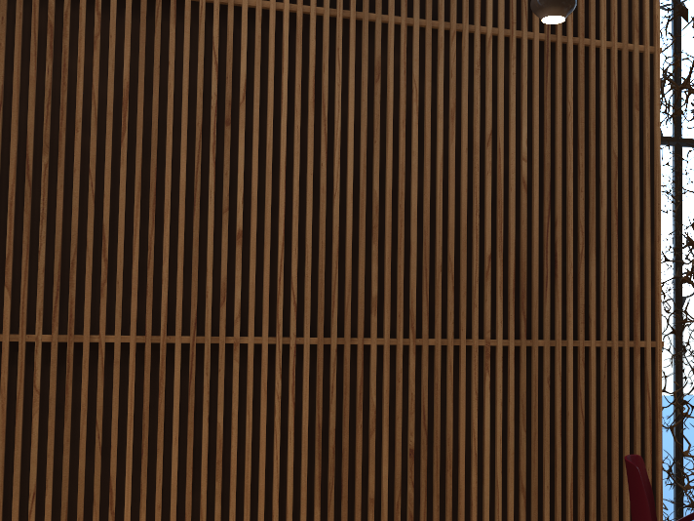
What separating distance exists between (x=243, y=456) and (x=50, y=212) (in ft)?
5.52

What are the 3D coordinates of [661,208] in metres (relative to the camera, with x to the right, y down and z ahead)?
(2.23, -0.37, 6.03)

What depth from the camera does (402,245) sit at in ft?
16.7

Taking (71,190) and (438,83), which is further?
(438,83)

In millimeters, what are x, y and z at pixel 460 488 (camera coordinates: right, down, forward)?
(670, 1344, 5051)

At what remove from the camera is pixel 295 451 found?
16.1 feet

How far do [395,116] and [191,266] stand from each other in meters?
1.50

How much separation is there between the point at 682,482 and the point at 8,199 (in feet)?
15.1

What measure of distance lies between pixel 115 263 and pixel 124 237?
0.15 meters

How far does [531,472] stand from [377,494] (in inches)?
38.0

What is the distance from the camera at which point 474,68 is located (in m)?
5.29

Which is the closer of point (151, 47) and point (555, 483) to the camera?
point (151, 47)

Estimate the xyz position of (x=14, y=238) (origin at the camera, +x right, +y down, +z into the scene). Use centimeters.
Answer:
(-175, -11, 465)

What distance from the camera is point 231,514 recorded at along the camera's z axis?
4741 mm

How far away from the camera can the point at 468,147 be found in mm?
5274

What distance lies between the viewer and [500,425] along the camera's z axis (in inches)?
202

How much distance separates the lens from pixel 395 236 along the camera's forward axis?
5.13 metres

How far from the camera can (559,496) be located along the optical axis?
5.19 m

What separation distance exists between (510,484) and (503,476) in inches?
2.7

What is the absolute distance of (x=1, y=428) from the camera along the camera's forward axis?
4511 millimetres

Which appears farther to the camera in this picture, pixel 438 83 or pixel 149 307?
pixel 438 83
